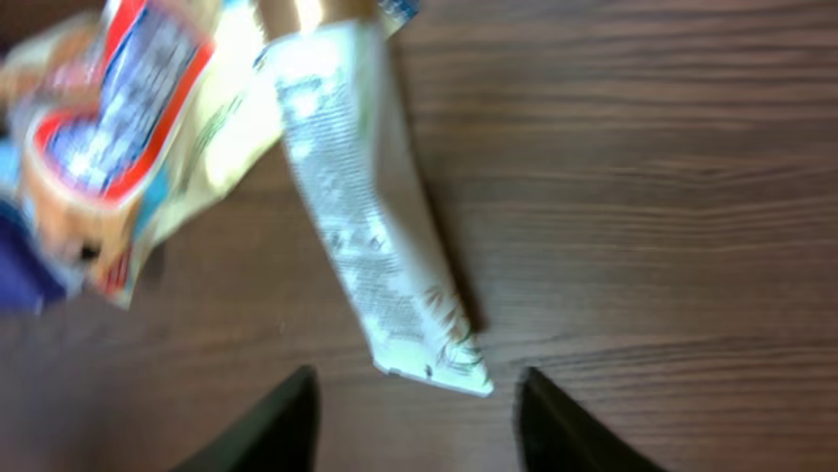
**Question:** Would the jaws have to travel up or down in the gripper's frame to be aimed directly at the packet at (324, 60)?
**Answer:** Up.

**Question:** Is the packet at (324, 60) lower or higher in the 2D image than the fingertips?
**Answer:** Higher.

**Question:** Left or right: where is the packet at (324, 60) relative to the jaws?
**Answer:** Left.

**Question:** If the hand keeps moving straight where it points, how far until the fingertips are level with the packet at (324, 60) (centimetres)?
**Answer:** 9.6 centimetres.

